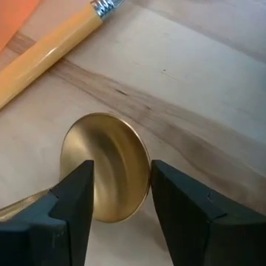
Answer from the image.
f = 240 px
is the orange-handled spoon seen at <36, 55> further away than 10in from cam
No.
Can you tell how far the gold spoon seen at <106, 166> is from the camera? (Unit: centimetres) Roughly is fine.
Around 11cm.
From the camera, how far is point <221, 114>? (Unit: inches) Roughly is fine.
Around 5in.
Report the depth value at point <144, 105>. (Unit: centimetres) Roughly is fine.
Around 12cm.
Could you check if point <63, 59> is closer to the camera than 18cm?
Yes.
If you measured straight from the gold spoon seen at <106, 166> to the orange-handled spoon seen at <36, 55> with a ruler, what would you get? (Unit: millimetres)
Around 73mm.
